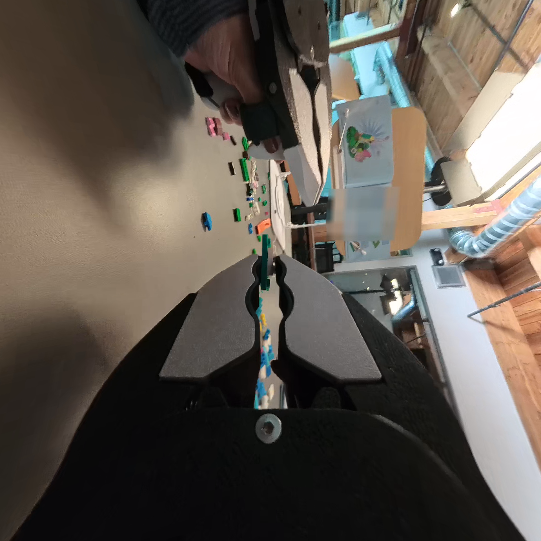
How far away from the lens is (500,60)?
8.850 feet

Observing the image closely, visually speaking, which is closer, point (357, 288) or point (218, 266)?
point (218, 266)

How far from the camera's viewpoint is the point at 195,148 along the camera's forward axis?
0.208 meters

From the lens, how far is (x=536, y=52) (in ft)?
8.566

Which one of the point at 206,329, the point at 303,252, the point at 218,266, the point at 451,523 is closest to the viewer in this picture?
the point at 451,523

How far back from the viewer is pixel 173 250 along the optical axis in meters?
0.164

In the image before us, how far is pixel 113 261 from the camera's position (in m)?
0.116

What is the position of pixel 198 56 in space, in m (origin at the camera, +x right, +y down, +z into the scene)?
(-0.052, -0.154, 0.163)

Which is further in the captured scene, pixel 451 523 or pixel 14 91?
pixel 14 91

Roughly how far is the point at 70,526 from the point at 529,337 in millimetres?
4689

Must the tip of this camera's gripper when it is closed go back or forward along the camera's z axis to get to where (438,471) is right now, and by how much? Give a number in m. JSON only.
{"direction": "back", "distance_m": 0.099}

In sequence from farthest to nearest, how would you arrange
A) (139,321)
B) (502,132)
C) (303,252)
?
(303,252), (502,132), (139,321)

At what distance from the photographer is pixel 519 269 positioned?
310.3 cm

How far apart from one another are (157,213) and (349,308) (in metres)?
0.134

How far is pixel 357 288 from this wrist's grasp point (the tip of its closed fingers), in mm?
4346

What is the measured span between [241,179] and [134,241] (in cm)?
23.4

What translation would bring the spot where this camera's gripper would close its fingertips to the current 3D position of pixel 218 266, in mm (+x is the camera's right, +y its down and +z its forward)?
(-54, 6, 91)

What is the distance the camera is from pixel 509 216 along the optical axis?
2.215 metres

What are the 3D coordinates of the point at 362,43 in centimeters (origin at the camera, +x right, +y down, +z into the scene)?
(200.9, -494.6, 494.0)

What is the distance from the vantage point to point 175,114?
181 mm

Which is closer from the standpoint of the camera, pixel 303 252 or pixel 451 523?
pixel 451 523

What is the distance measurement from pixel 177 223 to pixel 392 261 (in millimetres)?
4507

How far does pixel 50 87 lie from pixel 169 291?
0.112m

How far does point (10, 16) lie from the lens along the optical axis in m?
0.083

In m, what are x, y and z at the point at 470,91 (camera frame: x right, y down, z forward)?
(3.147, -2.819, 3.568)

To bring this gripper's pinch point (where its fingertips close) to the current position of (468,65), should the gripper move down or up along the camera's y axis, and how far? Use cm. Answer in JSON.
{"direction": "up", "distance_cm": 335.6}

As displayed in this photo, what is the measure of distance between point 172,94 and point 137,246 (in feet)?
0.440
